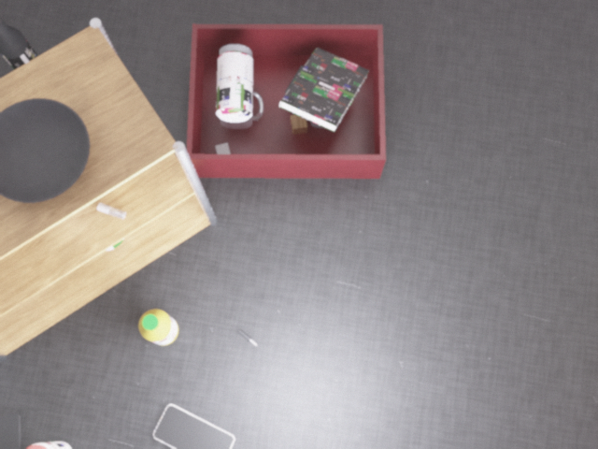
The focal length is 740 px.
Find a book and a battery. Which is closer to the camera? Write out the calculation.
Book: pixel (324, 89), depth ≈ 152.0 cm
Battery: pixel (111, 210), depth ≈ 133.7 cm
Comparison: 133.7 < 152.0
Answer: battery
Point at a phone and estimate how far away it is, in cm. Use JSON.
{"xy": [190, 431], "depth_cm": 146.8}
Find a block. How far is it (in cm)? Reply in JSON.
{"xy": [298, 124], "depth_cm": 160.1}
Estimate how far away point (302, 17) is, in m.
1.704
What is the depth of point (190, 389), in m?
1.497
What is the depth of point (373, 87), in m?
1.656
